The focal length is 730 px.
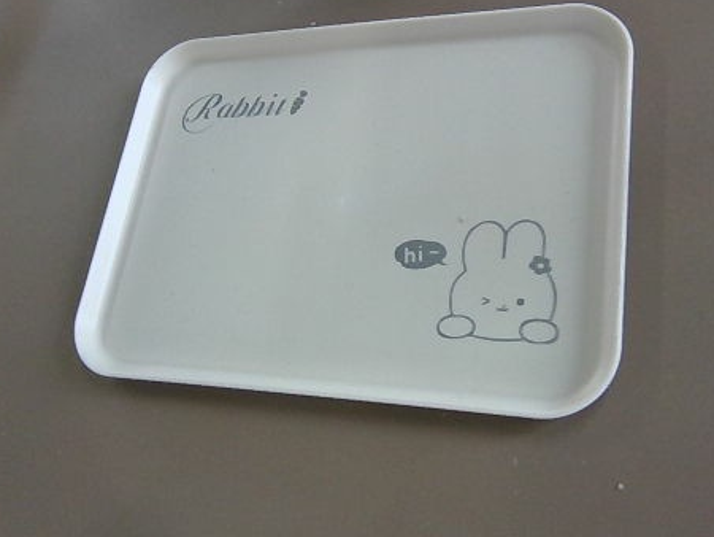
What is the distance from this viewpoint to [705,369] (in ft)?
1.047

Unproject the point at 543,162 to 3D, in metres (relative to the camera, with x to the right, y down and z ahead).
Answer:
(0.097, -0.055, 0.376)

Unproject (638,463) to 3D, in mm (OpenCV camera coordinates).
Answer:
(122, 85, 318)

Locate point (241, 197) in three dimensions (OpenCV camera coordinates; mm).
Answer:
(-68, -42, 440)

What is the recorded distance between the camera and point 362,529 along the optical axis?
13.94 inches

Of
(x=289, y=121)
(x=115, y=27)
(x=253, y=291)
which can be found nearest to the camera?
(x=253, y=291)

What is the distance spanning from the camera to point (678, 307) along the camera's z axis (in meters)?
0.331

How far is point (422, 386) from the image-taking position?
36.2 centimetres

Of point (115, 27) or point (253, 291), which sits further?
point (115, 27)

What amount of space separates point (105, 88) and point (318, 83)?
0.166m

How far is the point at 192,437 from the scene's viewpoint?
403 mm

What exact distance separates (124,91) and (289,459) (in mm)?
282

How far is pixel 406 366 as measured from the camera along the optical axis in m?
0.369

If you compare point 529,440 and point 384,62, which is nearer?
point 529,440

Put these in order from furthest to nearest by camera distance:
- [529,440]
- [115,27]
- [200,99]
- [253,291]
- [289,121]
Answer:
[115,27]
[200,99]
[289,121]
[253,291]
[529,440]

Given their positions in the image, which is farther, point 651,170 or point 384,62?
point 384,62

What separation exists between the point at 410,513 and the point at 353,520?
0.094ft

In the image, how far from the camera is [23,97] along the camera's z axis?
54.2 cm

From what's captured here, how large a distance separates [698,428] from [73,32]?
1.608 feet

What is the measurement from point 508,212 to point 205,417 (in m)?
0.195

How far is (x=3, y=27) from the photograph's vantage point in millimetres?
576

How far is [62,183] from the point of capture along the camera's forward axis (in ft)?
1.640

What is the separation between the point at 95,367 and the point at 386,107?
0.728 feet
